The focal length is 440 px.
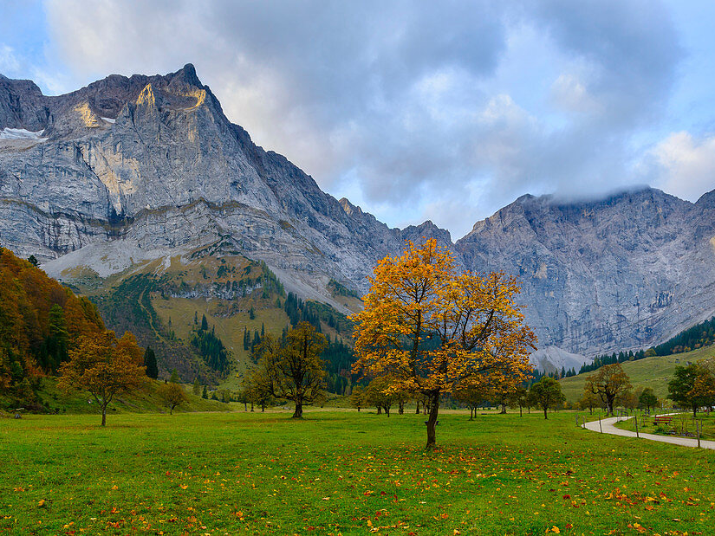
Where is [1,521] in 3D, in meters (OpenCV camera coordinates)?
(-11.01, 7.86, 12.98)

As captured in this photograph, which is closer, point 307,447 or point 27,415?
point 307,447

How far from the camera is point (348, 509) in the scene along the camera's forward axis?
50.3 feet

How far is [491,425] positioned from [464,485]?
50.4 meters

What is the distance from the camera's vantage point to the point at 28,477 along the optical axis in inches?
746

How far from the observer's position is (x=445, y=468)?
78.4 ft

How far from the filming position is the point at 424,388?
28657mm

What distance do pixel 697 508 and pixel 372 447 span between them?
20.9 metres

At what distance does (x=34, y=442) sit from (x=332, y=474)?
21.5 meters

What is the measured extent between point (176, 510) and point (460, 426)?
54.8 m

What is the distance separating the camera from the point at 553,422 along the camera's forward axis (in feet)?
258

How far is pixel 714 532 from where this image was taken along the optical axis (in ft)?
42.8

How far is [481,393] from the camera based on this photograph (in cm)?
3548

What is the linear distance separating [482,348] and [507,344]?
1.62 m

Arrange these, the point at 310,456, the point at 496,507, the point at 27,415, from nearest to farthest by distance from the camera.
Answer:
the point at 496,507, the point at 310,456, the point at 27,415

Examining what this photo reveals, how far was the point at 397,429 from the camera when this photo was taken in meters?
53.4

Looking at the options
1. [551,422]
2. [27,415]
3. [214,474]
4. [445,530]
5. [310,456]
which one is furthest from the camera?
[551,422]

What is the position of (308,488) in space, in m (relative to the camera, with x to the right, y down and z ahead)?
(-2.11, 9.38, 18.45)

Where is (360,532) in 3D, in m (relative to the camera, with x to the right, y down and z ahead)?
(0.06, 7.80, 12.91)

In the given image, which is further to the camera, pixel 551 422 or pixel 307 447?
pixel 551 422

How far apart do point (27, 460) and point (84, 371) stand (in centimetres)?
3834

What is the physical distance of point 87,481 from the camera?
1875 cm

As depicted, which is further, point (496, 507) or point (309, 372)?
point (309, 372)
